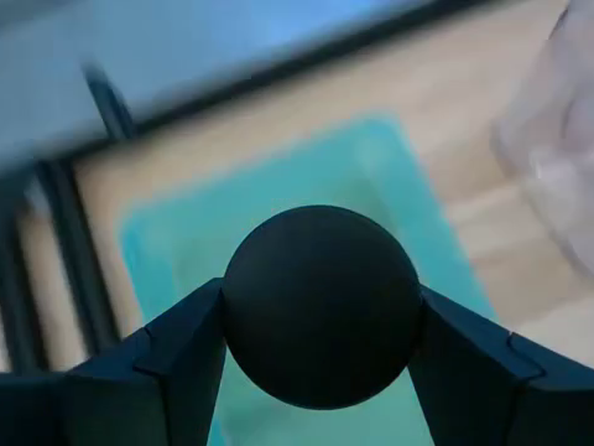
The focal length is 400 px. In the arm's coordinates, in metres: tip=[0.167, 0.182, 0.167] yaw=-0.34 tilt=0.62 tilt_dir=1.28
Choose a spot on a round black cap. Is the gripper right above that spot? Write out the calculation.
Round black cap: at (322, 323)
Spot straight below the gripper: (311, 296)
Offset right in the image ≈ 0.001 m
Offset up in the image ≈ -0.008 m
Image right, in the arm's axes = (cos(yaw), sin(yaw)) = (cos(-0.34), sin(-0.34)) = (0.943, -0.333)
Image up, in the arm's axes = (-sin(yaw), cos(yaw)) = (0.333, 0.943)
Move = offset right × image right + offset up × image up = 0.001 × (0.943, -0.333) + (-0.008) × (0.333, 0.943) = (-0.002, -0.008) m
Goal = tip + move = (0.167, 0.182) + (-0.002, -0.008) = (0.165, 0.174) m
Distance to move = √((-0.002)² + (-0.008)²) = 0.008 m
Lined up (within 0.02 m)? 0.008 < 0.02, so yes
